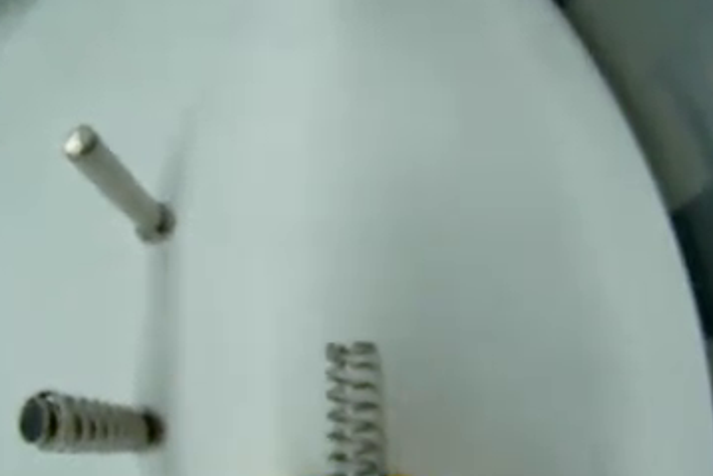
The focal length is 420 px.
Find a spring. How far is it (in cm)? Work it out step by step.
Position in the image: (357, 417)
Endpoints: (331, 428), (383, 428)
Apparent span = 383 - 331 = 52 px
Physical span ≈ 1.6 cm
Distance from the camera = focal length · physical span / apparent span = 420 · 1.6 / 52 = 12.9 cm
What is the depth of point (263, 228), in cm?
15.1
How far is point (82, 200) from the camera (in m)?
0.16
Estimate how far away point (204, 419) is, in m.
0.13
